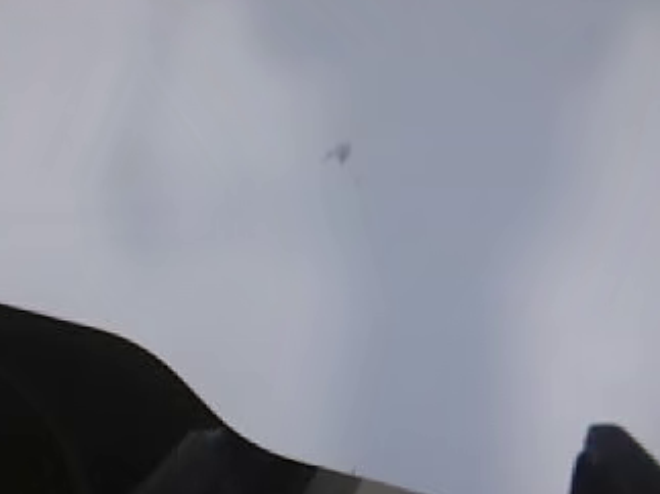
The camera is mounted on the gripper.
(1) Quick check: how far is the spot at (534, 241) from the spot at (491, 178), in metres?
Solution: Roughly 0.02 metres
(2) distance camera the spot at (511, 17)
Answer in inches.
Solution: Roughly 11 inches
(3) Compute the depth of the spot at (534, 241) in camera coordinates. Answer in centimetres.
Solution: Roughly 28 centimetres
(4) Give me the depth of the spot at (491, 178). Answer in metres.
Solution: Roughly 0.28 metres
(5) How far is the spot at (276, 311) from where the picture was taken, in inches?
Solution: Roughly 12 inches
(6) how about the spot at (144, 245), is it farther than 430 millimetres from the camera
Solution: No
